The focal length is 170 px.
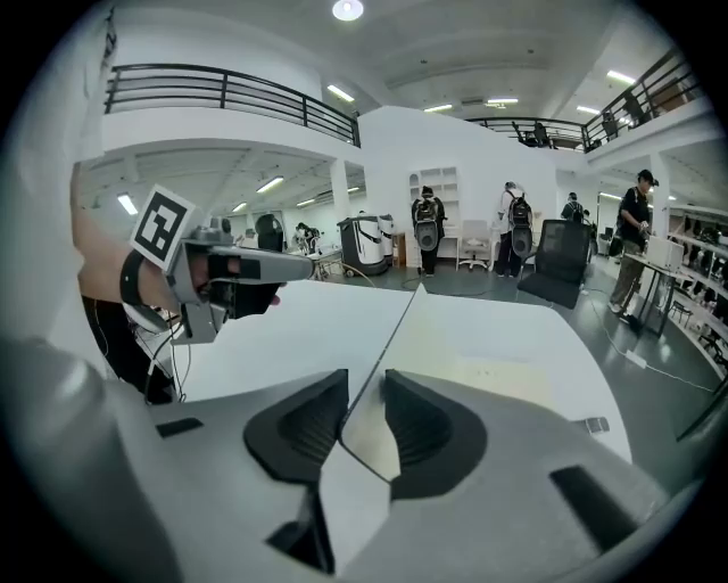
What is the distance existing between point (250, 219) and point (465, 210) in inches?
230.31

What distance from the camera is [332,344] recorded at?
34.7 cm

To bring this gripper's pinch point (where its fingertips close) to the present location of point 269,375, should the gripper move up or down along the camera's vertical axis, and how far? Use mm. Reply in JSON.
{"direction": "down", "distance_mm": 118}

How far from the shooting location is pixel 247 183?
11.204 ft

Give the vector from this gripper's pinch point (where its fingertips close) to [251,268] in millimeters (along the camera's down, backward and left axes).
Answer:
(-70, -42, 106)

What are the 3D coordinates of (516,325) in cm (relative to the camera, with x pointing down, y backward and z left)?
(8.7, -29.8, -32.7)

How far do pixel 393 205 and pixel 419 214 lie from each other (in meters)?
1.29

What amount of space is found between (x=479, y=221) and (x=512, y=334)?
10.887ft

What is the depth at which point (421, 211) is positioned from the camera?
2.37 m

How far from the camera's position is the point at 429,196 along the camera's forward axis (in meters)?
2.38

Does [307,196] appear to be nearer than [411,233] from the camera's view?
No

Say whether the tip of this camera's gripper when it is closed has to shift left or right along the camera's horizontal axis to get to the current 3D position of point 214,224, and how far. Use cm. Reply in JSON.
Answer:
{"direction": "left", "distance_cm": 16.7}

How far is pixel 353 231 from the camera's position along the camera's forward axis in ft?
9.47

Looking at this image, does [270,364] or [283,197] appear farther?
[283,197]

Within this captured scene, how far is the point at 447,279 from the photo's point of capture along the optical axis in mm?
2574

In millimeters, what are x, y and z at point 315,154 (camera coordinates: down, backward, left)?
(-2430, -2656, 952)

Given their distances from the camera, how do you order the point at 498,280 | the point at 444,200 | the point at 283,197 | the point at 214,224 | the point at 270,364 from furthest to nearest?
the point at 283,197 > the point at 444,200 > the point at 498,280 > the point at 270,364 > the point at 214,224

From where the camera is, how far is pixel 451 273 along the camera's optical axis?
9.084 ft

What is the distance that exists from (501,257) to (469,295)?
115.4 cm

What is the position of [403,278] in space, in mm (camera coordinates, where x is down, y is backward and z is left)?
(-114, -2855, -615)

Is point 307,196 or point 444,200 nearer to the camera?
point 444,200

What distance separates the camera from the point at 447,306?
42.2 cm

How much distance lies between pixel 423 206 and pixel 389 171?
159.8 centimetres

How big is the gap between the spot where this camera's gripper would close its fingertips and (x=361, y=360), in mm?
208

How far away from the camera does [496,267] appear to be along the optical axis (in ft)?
8.32

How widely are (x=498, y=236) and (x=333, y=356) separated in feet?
11.03

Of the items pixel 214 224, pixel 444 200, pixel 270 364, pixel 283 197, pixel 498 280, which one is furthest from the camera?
pixel 283 197
